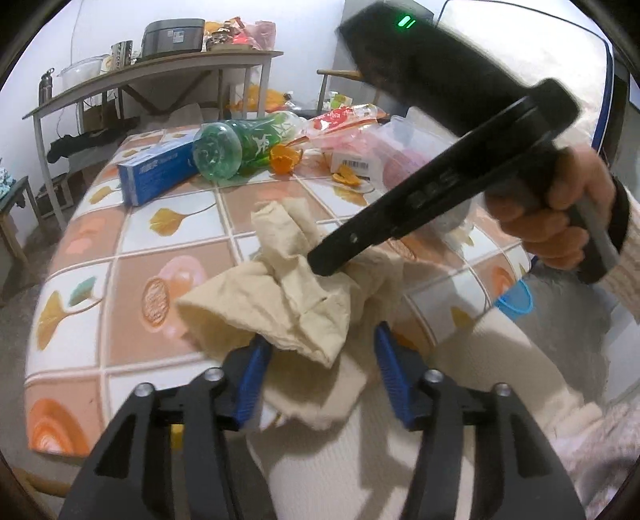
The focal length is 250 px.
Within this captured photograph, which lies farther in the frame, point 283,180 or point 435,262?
point 283,180

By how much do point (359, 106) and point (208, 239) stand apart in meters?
0.267

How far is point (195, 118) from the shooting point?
110.2 cm

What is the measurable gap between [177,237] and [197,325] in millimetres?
99

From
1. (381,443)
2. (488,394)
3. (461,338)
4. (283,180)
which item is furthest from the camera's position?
(283,180)

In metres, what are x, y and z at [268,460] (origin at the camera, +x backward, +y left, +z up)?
(-0.089, 0.025, -0.092)

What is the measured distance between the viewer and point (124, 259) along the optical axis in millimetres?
145

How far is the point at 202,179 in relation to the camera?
254 millimetres

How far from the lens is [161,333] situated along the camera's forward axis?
0.367ft

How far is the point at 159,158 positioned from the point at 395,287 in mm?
249

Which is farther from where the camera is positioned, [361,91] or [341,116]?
[361,91]

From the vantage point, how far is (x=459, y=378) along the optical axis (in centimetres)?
15.2

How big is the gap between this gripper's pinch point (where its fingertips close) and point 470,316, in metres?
0.125

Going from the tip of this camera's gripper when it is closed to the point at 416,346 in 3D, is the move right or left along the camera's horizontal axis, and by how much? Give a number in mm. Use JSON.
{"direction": "right", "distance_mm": 60}

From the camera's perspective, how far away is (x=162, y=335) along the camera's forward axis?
111 mm

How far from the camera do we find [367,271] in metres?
0.120

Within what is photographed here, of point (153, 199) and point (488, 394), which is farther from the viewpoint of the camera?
point (153, 199)

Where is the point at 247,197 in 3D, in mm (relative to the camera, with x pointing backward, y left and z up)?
(-234, 74, 72)

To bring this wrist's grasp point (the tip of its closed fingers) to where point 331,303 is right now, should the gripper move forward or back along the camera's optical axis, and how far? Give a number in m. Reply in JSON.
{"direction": "back", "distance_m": 0.024}

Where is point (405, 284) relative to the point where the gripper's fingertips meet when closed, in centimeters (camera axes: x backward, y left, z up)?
(-4.6, -6.4, 2.3)

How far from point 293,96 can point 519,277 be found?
2323mm

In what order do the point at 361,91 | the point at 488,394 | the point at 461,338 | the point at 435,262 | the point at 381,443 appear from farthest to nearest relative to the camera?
the point at 361,91 > the point at 435,262 > the point at 461,338 > the point at 381,443 > the point at 488,394

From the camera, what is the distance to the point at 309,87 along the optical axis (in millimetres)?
1832

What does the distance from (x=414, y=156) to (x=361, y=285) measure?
0.597 feet

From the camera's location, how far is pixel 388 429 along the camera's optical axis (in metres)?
0.104

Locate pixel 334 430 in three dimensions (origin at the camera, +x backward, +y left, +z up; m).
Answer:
(-0.104, -0.007, -0.081)

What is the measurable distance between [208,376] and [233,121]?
25.6 centimetres
